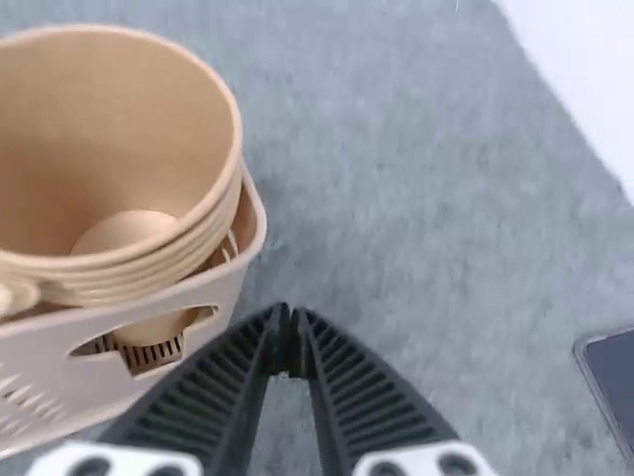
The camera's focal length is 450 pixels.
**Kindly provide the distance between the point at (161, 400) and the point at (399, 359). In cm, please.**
It's about 22.8 cm.

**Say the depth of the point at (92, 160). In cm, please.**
About 16.9 cm.

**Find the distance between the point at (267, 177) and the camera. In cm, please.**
It's about 33.9 cm away.

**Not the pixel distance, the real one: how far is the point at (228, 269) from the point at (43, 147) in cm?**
roughly 7.7 cm

